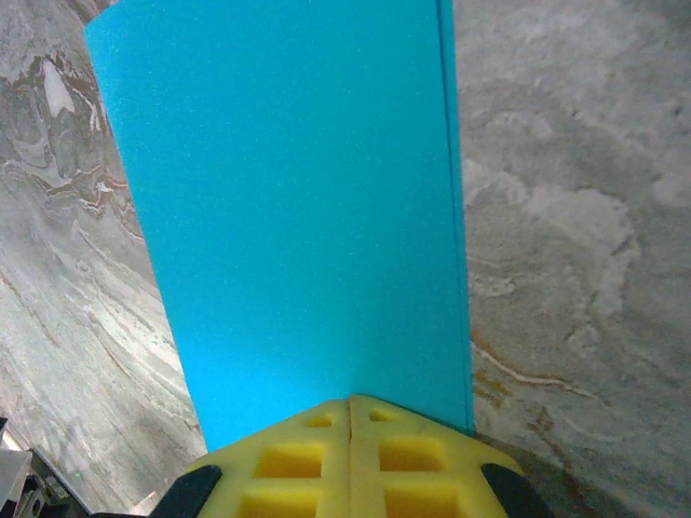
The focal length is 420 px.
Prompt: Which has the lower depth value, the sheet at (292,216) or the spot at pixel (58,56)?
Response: the sheet at (292,216)

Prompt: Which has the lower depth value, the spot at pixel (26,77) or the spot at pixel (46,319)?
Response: the spot at pixel (26,77)

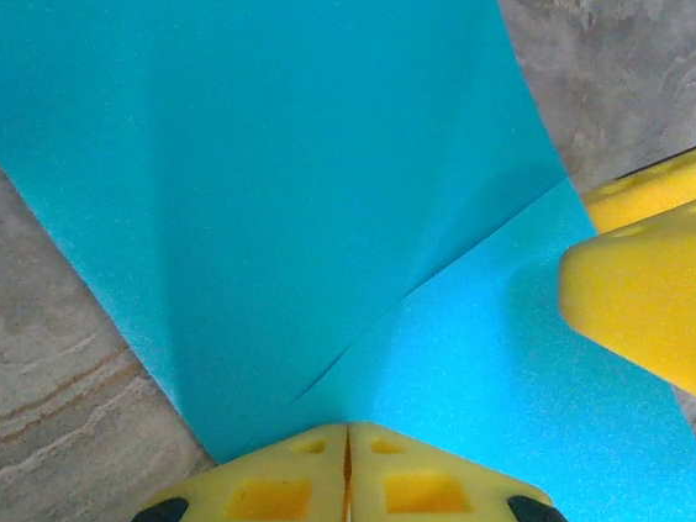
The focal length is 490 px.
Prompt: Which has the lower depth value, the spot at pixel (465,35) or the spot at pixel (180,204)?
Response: the spot at pixel (180,204)

